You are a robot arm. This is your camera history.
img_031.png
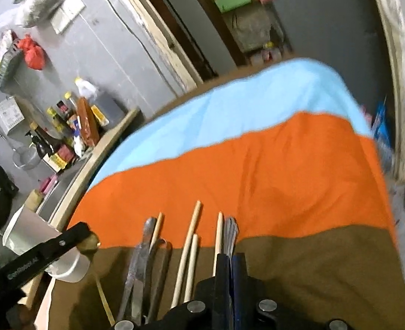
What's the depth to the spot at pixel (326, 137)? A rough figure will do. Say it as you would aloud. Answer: twenty-one centimetres
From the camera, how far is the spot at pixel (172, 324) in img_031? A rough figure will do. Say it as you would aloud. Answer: six centimetres
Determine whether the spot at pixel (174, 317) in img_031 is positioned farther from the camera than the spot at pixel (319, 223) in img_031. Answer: no
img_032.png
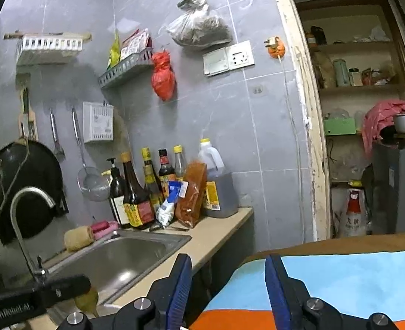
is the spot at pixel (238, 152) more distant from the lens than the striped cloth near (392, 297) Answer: yes
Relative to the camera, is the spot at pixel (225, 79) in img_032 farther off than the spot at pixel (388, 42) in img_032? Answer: no
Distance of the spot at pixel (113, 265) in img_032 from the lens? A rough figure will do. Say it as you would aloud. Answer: seventy-one centimetres
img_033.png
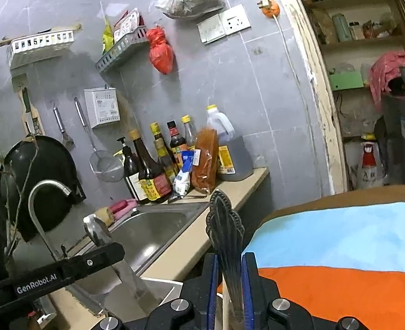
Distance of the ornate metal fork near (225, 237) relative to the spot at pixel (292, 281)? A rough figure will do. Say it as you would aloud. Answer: twenty-one centimetres
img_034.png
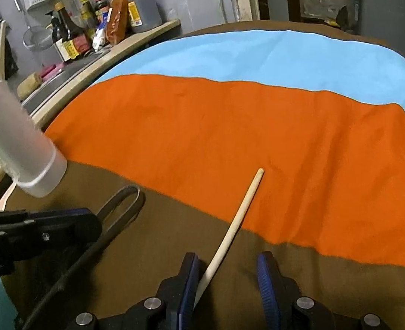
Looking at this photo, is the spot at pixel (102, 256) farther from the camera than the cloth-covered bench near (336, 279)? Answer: yes
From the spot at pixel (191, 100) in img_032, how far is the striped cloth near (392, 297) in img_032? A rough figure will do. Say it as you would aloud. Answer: seventy-nine centimetres
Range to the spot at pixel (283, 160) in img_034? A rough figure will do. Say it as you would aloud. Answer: sixteen centimetres
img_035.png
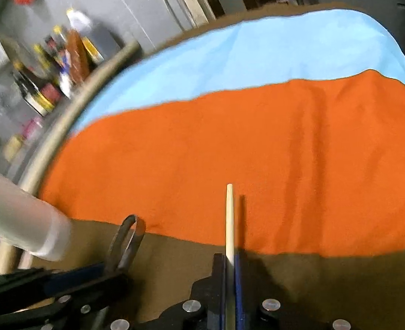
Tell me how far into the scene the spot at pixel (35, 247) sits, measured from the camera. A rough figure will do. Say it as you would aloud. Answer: twenty centimetres
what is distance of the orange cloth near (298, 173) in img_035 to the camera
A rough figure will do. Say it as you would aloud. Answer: fourteen centimetres
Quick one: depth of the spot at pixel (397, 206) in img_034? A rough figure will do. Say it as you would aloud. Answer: eleven centimetres
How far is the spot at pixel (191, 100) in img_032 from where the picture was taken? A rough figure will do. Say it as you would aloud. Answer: eighty centimetres
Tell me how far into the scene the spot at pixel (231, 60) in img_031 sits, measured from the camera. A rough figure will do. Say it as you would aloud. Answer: one hundred eighty-one centimetres
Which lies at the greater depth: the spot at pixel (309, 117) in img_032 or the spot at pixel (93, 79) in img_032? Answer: the spot at pixel (93, 79) in img_032
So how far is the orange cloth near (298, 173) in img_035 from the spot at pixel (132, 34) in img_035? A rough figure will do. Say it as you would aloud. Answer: seventy-five centimetres
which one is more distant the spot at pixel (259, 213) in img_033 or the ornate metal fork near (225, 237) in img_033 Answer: the spot at pixel (259, 213) in img_033
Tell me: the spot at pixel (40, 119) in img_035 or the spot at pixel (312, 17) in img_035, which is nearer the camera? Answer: the spot at pixel (312, 17) in img_035
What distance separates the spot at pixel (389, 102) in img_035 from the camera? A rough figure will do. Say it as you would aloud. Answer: thirteen centimetres
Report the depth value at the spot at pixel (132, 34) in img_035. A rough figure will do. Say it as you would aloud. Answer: sixty-six centimetres
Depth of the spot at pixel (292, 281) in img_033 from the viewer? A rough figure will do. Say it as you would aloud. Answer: twenty-six centimetres
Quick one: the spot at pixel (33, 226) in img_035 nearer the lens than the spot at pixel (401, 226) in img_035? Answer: no
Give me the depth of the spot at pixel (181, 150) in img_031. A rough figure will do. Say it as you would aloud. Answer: thirty-five centimetres
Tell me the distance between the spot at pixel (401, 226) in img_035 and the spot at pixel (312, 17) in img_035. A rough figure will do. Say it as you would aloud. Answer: twenty-seven centimetres
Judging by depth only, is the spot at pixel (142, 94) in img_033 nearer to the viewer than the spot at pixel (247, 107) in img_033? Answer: no
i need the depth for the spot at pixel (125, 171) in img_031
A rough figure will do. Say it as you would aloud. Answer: forty centimetres
